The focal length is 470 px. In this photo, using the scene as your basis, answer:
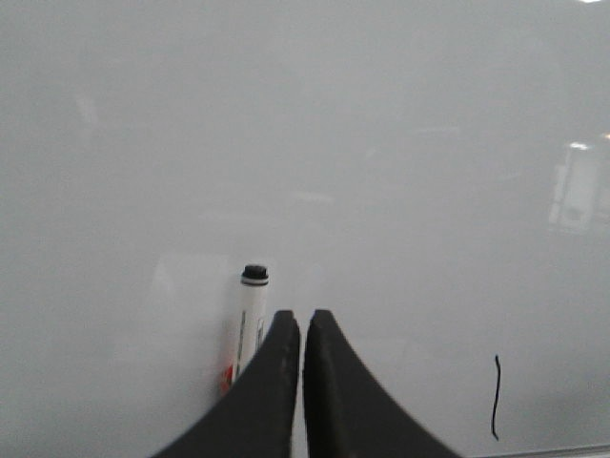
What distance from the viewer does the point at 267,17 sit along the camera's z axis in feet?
0.839

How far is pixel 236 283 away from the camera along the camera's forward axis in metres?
0.273

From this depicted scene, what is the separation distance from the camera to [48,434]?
248mm

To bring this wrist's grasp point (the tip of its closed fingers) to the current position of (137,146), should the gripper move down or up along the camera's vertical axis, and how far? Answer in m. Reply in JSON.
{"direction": "up", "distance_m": 0.065}

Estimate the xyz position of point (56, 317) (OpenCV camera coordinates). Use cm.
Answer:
(-12.5, 5.4, 24.0)

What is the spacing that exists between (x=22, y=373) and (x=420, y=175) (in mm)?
251

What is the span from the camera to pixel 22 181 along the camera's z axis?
22.5 cm

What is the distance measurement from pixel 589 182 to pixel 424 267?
15.7 cm

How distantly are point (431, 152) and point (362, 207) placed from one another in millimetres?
60

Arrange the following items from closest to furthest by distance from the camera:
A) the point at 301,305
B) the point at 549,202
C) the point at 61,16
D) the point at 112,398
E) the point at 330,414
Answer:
the point at 330,414 → the point at 61,16 → the point at 112,398 → the point at 301,305 → the point at 549,202

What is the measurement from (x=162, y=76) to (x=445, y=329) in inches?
9.83

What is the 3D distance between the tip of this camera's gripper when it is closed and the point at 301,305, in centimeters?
17.7

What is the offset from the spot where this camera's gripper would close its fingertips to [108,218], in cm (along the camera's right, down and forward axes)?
(-10.0, -2.8, 12.5)

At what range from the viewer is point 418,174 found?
0.307 meters

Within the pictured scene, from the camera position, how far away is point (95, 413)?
0.836 feet

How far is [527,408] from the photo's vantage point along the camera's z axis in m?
0.382

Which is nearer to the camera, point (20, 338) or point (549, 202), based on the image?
point (20, 338)

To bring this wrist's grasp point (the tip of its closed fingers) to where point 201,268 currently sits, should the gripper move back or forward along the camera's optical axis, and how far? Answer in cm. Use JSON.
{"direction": "forward", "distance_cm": 14.7}

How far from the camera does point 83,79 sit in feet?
0.747

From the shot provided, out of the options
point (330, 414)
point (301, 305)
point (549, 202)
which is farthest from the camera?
point (549, 202)

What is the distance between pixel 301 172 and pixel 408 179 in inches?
2.94

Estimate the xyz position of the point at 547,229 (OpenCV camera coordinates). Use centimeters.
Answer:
(18.3, 1.5, 35.8)

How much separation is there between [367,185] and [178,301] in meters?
0.132

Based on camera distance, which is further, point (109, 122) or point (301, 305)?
point (301, 305)

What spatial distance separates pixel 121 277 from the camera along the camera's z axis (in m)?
0.248

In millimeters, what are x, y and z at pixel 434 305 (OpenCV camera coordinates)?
(90, 67, 329)

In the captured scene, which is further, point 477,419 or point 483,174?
point 477,419
